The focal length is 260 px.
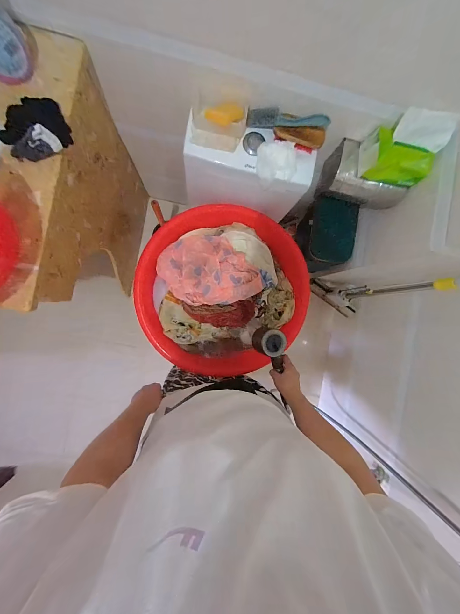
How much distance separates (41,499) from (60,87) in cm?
75.1

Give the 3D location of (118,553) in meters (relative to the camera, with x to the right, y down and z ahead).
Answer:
(-0.084, 0.186, 0.200)

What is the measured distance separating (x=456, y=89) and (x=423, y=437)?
3.107 feet

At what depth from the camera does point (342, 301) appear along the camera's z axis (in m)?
1.186

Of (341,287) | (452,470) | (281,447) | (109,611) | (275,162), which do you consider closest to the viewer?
(109,611)

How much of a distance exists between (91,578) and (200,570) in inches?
3.00

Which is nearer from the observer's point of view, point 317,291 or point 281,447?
point 281,447

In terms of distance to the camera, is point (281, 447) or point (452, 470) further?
point (452, 470)

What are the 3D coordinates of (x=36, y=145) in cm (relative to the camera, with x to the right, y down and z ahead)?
(-37.4, -31.4, 49.8)

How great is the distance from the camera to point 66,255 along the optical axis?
671 mm

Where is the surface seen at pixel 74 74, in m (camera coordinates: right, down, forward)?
(-0.336, -0.505, 0.551)

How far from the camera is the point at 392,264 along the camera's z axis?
86.5cm

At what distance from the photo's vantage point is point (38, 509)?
282 millimetres

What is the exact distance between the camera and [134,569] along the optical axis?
18.9 centimetres

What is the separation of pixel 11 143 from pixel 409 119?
0.840 meters

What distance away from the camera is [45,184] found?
1.773ft

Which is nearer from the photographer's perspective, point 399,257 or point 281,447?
point 281,447

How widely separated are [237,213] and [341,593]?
2.688ft

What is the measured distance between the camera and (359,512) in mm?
256

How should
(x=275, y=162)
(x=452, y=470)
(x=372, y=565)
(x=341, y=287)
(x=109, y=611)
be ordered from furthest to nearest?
1. (x=341, y=287)
2. (x=452, y=470)
3. (x=275, y=162)
4. (x=372, y=565)
5. (x=109, y=611)

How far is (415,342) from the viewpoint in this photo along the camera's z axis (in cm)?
87.5

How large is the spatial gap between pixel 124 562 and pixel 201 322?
607 mm

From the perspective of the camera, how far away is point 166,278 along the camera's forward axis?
780mm
